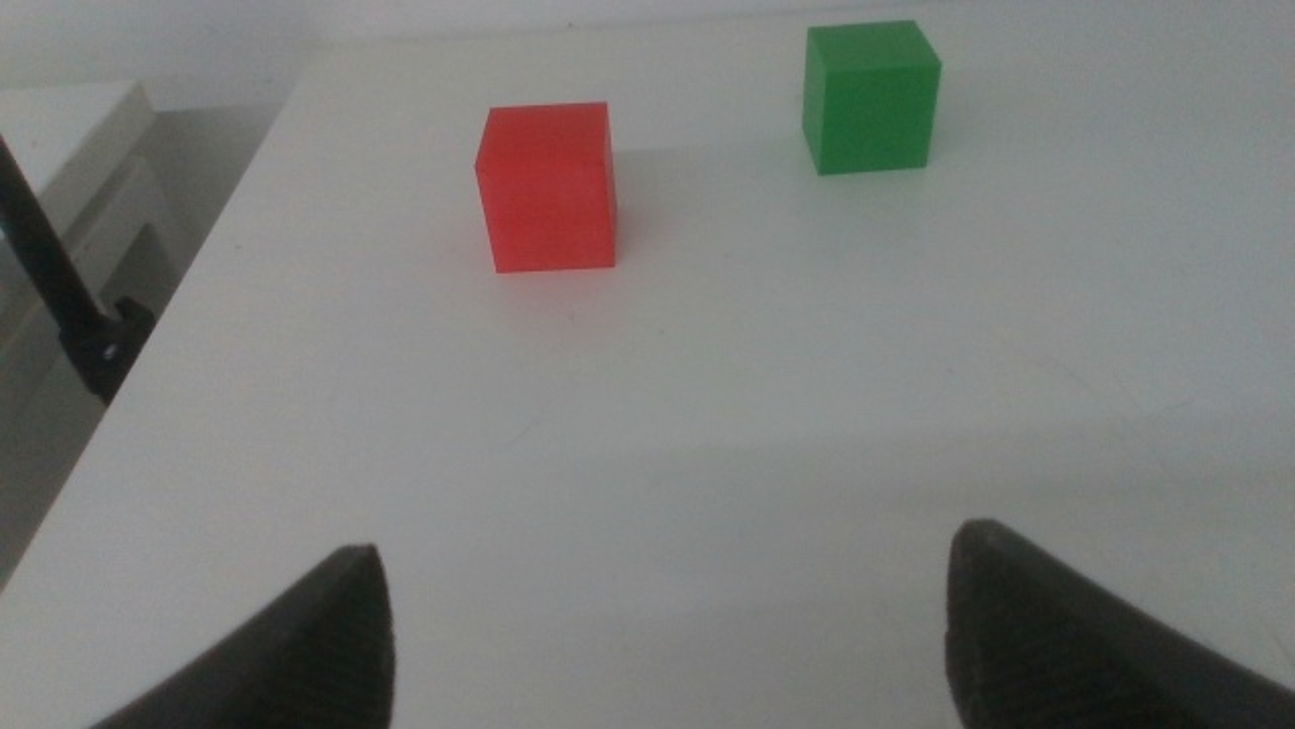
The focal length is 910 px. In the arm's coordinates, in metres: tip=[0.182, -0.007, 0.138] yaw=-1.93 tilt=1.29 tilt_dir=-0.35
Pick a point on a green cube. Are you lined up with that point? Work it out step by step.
Green cube: at (871, 61)
Going straight down, the gripper lands: below the picture
Error right in the picture ≈ 0.094 m
Error up in the picture ≈ 0.316 m
Picture right, in the arm's axes = (cos(yaw), sin(yaw)) = (cos(-1.93), sin(-1.93)) = (-0.352, -0.936)
Picture up, in the arm's axes = (-sin(yaw), cos(yaw)) = (0.936, -0.352)
Move = error right × picture right + error up × picture up = 0.094 × (-0.352, -0.936) + 0.316 × (0.936, -0.352) = (0.263, -0.199) m
Target = tip + move = (0.182, -0.007) + (0.263, -0.199) = (0.445, -0.206) m
Length of the move = √(0.263² + (-0.199)²) = 0.330 m
Lined up (within 0.02 m)? 0.330 ≥ 0.02, so no
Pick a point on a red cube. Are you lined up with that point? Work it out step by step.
Red cube: at (547, 181)
Going straight down, the gripper lands: below the picture
Error right in the picture ≈ -0.043 m
Error up in the picture ≈ 0.246 m
Picture right, in the arm's axes = (cos(yaw), sin(yaw)) = (cos(-1.93), sin(-1.93)) = (-0.352, -0.936)
Picture up, in the arm's axes = (-sin(yaw), cos(yaw)) = (0.936, -0.352)
Move = error right × picture right + error up × picture up = -0.043 × (-0.352, -0.936) + 0.246 × (0.936, -0.352) = (0.245, -0.046) m
Target = tip + move = (0.182, -0.007) + (0.245, -0.046) = (0.427, -0.053) m
Length of the move = √(0.245² + (-0.046)²) = 0.249 m
Lined up (within 0.02 m)? 0.249 ≥ 0.02, so no
